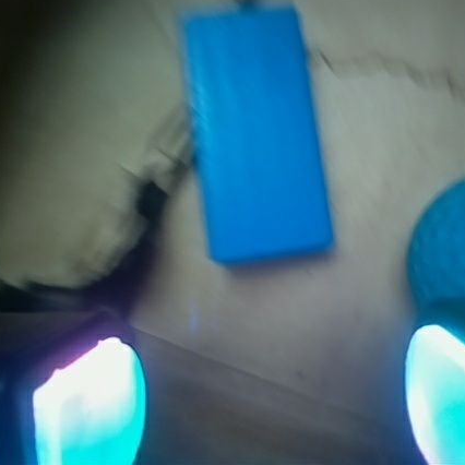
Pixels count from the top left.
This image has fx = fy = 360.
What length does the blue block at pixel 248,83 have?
2 inches
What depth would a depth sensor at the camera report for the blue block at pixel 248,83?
3 inches
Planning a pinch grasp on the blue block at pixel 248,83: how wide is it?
1 inch
